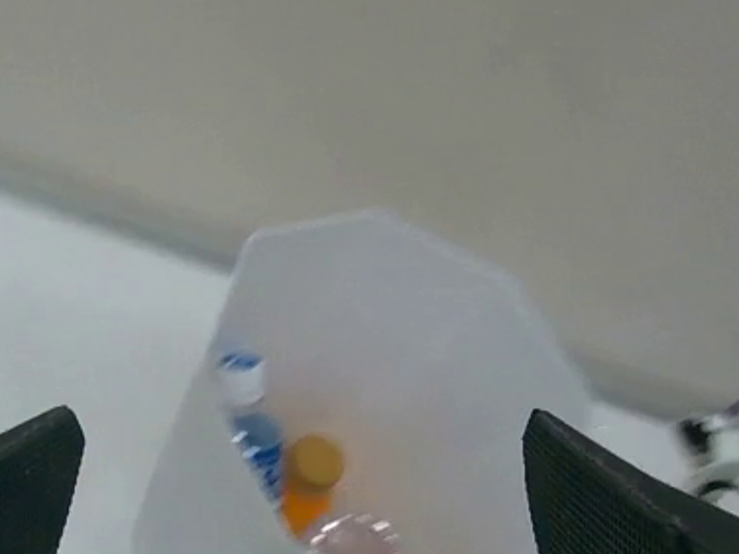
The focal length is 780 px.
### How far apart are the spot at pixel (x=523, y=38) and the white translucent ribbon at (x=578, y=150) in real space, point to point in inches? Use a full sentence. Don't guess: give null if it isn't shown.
null

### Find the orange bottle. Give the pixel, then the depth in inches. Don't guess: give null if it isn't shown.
(x=307, y=480), 20.2 inches

